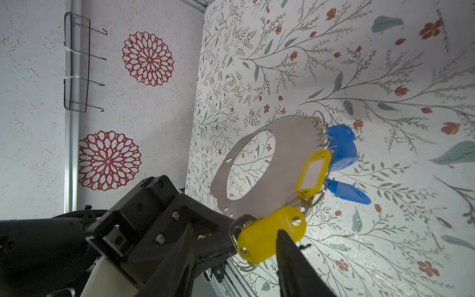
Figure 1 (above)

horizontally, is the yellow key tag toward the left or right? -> right
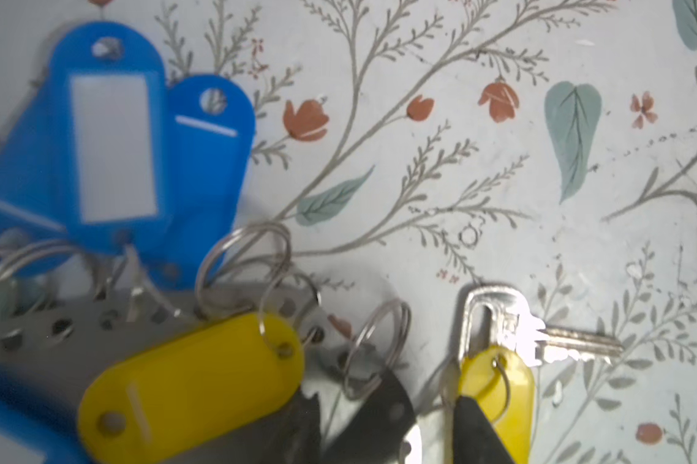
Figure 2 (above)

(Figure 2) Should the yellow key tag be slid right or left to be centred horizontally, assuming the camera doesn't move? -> right
